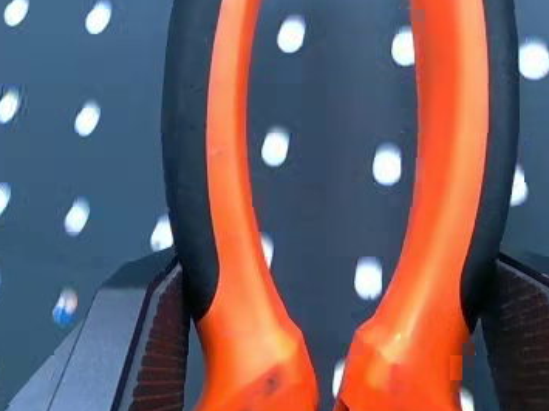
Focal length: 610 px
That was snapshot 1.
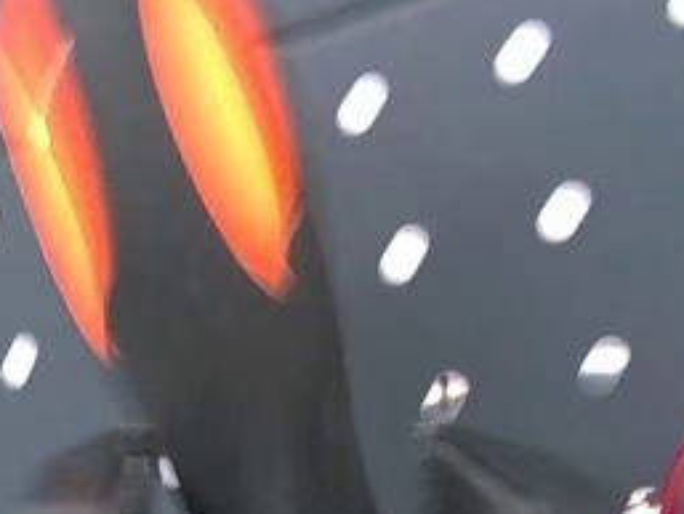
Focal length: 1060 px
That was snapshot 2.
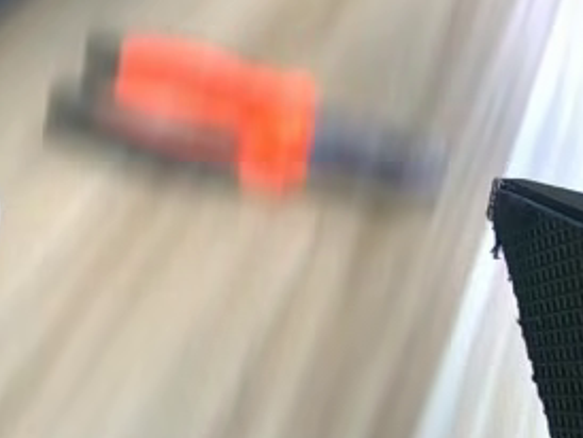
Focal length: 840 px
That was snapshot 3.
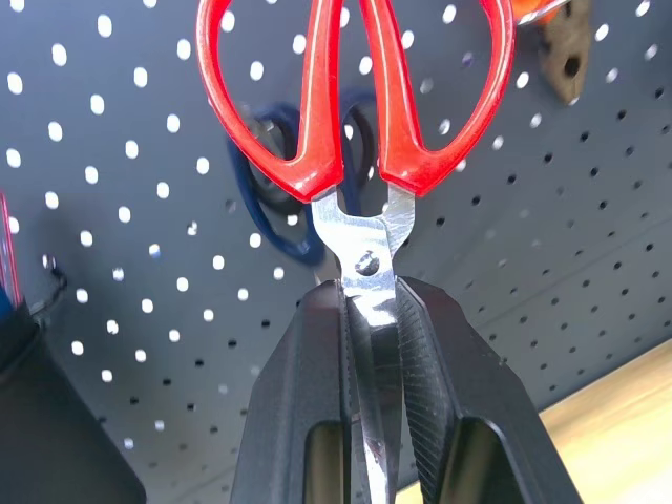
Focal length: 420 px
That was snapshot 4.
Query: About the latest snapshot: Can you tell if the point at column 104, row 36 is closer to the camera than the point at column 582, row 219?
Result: Yes
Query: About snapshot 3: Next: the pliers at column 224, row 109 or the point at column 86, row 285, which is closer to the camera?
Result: The pliers at column 224, row 109 and the point at column 86, row 285 differ in depth, and the closer of them is the point at column 86, row 285.
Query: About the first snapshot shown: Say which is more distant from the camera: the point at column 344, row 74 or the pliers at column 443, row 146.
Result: Between the pliers at column 443, row 146 and the point at column 344, row 74, the one that lies farther from the camera is the point at column 344, row 74.
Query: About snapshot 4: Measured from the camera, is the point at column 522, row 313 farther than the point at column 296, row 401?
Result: Yes
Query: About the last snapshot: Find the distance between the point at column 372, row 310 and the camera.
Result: Relative to the camera, the point at column 372, row 310 sits at a depth of 95 millimeters.
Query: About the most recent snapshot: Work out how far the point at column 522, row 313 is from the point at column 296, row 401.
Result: The point at column 522, row 313 and the point at column 296, row 401 sit about 251 millimeters from each other.
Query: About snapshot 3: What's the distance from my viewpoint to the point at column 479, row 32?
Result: The point at column 479, row 32 has a depth from the camera of 416 millimeters.
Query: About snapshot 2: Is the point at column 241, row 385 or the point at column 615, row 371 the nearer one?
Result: Depth-wise, of the point at column 241, row 385 and the point at column 615, row 371, the nearer is the point at column 241, row 385.
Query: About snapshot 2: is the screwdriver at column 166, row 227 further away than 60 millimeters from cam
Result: Yes
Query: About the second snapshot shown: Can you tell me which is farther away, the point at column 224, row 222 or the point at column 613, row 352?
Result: As for the point at column 224, row 222 and the point at column 613, row 352, the farther away is the point at column 613, row 352.
